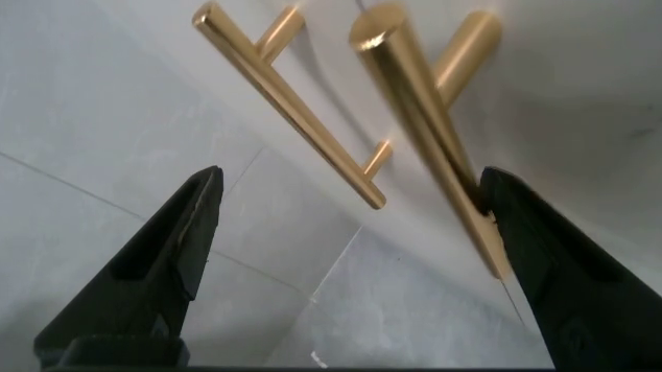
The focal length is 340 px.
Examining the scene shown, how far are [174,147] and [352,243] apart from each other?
19.74 inches

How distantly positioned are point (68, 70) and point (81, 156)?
10.9 centimetres

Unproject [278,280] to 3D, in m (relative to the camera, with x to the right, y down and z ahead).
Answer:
(-0.120, 0.215, 0.772)

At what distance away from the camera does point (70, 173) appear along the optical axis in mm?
444

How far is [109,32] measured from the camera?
409mm

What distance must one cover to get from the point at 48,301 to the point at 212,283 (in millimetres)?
251

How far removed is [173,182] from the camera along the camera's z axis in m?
0.531

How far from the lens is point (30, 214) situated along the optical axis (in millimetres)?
435

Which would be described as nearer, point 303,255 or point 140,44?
point 140,44

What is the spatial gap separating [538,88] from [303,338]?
86.6 centimetres

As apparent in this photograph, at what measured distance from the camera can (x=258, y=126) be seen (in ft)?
1.760

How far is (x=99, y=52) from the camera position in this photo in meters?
0.413

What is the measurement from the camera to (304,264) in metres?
0.806

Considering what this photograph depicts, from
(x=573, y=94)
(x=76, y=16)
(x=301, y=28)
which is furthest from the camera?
(x=76, y=16)

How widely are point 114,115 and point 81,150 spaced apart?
6.3 centimetres

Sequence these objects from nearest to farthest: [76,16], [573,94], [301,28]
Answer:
[573,94] < [301,28] < [76,16]

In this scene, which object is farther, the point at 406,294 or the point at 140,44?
the point at 406,294

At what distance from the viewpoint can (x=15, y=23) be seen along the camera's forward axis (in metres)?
0.362

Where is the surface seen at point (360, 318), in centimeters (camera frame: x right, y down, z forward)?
(6.9, 30.7, 79.0)

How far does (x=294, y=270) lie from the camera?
2.600ft

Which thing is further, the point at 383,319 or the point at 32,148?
the point at 383,319

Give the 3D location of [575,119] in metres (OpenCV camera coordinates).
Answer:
(0.085, -0.023, 0.118)

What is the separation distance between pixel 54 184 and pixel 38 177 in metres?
0.019
